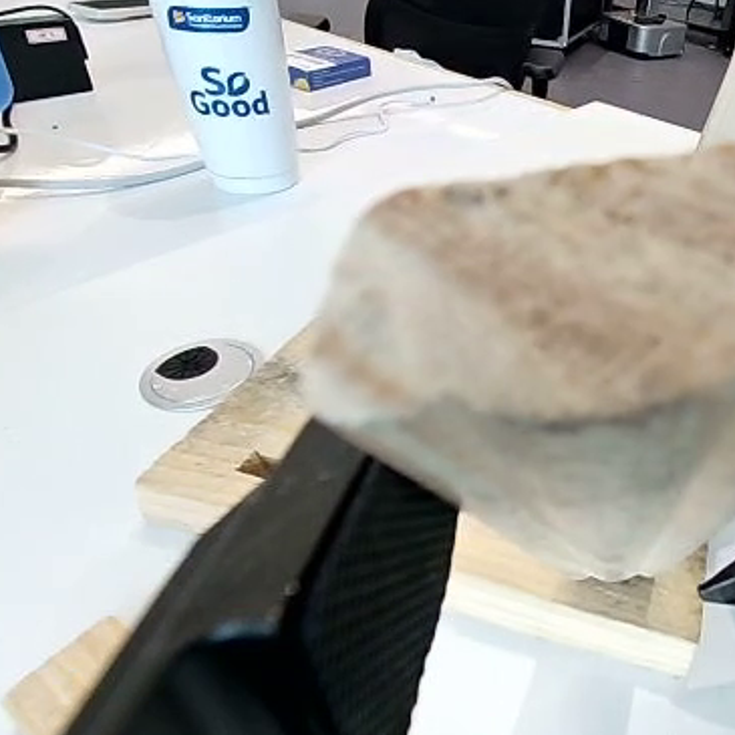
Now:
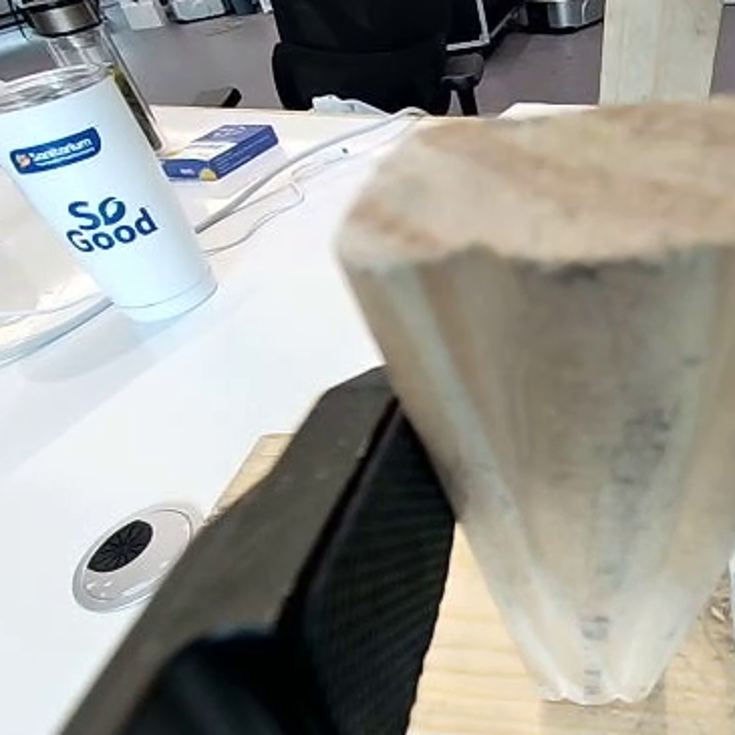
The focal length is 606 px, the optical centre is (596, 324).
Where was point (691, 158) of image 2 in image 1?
moved
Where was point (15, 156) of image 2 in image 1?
[172, 11]
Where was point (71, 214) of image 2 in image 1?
[202, 77]
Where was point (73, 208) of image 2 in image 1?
[205, 72]
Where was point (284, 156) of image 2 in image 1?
[375, 88]
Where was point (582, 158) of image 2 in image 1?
moved
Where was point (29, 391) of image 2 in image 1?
[117, 220]
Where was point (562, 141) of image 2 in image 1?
moved
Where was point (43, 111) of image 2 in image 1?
out of view
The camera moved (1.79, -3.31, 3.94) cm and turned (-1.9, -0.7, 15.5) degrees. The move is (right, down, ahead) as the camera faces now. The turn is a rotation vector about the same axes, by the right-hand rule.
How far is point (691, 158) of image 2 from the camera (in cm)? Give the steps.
Match in image 1: it moved, so can't triangulate
Estimated depth: about 5.8 cm
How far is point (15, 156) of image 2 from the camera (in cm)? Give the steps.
Match in image 1: (172, 11)
Lens distortion: small
Without the rotation = (172, 11) rotated by (1.9, 0.7, -15.5) degrees = (106, 114)
Disparity in x = 106 - 15 = 91 px
Pixels from centre = 106 - 596 = -490 px
Depth = (focal length * move right - pixels from centre * move ahead) / disparity = (606 * 1.79 - (-490) * 3.94) / 91 = (1084.74 - (-1930.6)) / 91 = 3015.34 / 91 = 33.1 cm
